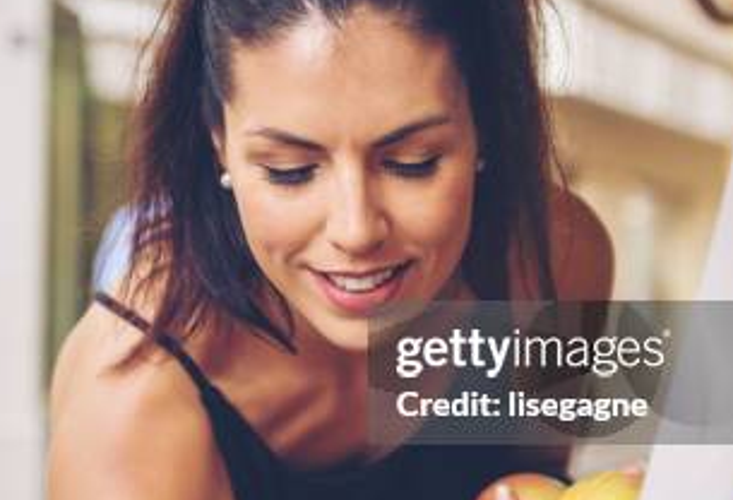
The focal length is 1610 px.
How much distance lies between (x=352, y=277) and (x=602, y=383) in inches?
9.3

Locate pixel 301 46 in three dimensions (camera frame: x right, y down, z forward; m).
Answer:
(-0.05, -0.15, 1.19)

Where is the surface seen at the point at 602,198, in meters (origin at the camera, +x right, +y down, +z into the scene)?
(0.20, -0.04, 1.39)

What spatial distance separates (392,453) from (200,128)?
31cm

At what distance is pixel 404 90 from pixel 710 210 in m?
0.31

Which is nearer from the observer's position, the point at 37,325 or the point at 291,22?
the point at 291,22

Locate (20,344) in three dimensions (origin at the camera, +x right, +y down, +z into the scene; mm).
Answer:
(-319, 88, 1472)

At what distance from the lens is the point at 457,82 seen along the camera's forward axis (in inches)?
48.4

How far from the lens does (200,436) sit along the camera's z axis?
48.4 inches

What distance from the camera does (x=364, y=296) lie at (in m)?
1.24

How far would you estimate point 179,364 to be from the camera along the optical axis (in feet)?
4.05

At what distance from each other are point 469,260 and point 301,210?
155 mm

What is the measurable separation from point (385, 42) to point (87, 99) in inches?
18.5

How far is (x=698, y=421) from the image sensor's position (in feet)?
4.39

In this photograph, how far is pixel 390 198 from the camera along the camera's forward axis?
1.21 m

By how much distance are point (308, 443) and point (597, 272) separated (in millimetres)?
277

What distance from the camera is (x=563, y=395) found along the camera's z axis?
4.30ft

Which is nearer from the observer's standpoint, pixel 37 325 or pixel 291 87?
pixel 291 87

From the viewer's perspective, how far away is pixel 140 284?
1278 millimetres

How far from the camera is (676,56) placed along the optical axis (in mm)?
1391
